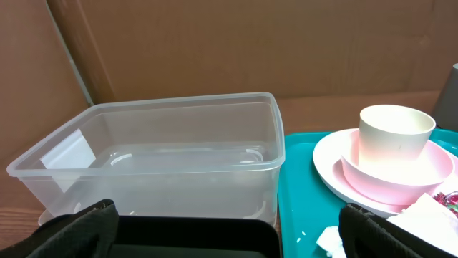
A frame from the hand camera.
how far forward along the tool axis is the cup seen at <396, 126> relative to the finger tips
(in m) Format: JSON
=> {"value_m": 0.189}
What distance is the bowl seen at <396, 185> from the camera at? (in m) Format: JSON
=> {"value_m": 0.249}
Quick one: lateral offset from the jaws to the bowl seen at <396, 185>? (in m) Format: JSON Positive means right.
=> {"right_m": 0.181}
Test item: indicate whether the cup seen at <396, 126> is located left or right of the gripper. Format: JSON
=> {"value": "right"}
